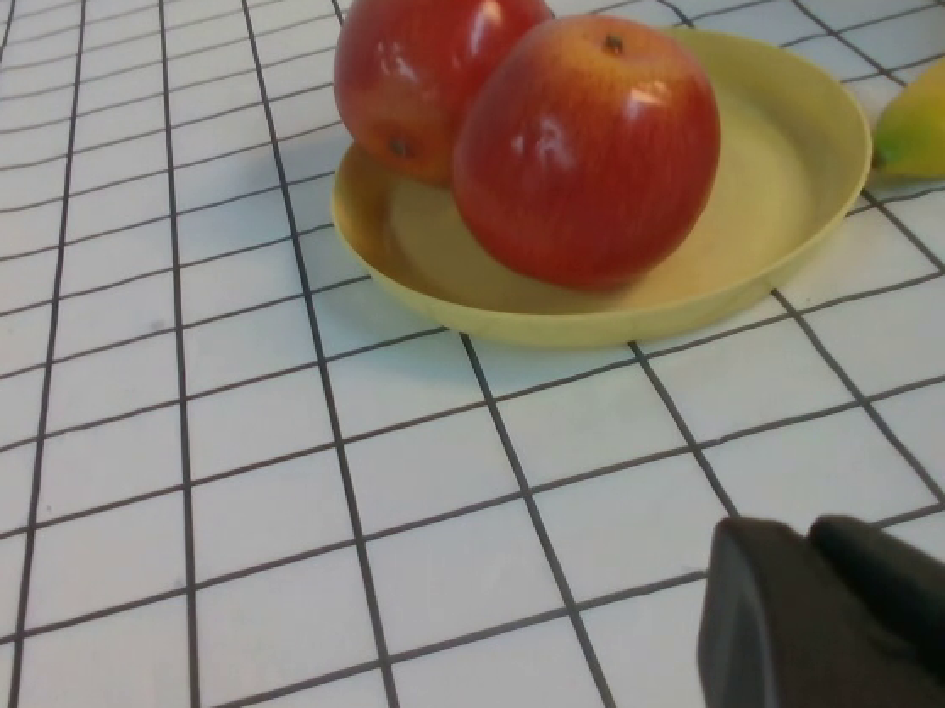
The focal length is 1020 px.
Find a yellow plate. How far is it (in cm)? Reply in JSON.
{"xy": [796, 131], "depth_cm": 36.7}
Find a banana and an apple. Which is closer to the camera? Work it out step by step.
Banana: at (908, 134), depth ≈ 34.2 cm
Apple: at (585, 161), depth ≈ 28.8 cm
Comparison: 28.8 < 34.2
Closer to the camera: apple
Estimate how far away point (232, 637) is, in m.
0.269
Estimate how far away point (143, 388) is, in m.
0.350
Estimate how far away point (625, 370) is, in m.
0.311
